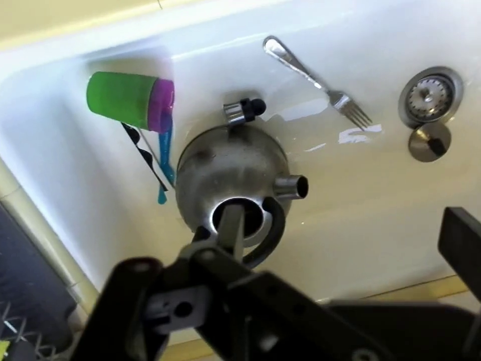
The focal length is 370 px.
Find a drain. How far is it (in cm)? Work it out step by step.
Location: (432, 92)
Endpoints: (399, 103), (462, 89)
Size in pixels = sqrt((462 - 399)^2 + (103 - 89)^2) = 65 px
Real size: about 10.9 cm
Depth = focal length * real size / size in pixels = 370 * 10.9 / 65 = 62.0 cm
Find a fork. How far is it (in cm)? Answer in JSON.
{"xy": [340, 101], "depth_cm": 58.0}
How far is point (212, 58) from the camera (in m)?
0.532
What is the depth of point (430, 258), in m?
0.767
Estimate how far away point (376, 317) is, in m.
0.091
